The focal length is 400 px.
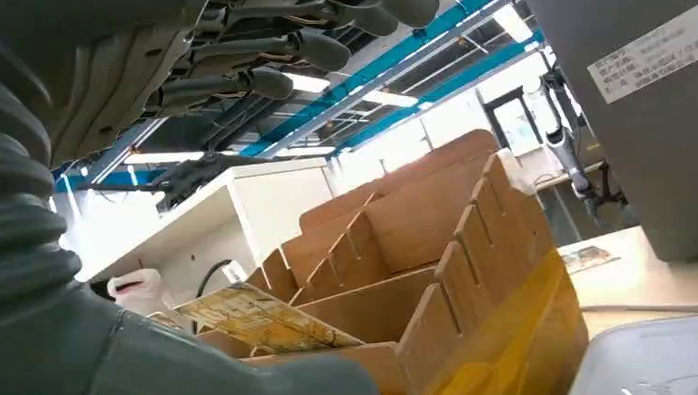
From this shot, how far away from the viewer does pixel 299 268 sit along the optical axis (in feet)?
1.06

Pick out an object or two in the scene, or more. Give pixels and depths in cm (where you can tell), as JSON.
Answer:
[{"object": "box", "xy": [428, 228], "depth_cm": 26.7}, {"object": "yellowish printed card", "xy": [258, 319]}]

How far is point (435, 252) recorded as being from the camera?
266 millimetres

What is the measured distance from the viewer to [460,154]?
25.6 centimetres

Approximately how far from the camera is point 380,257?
0.28 meters
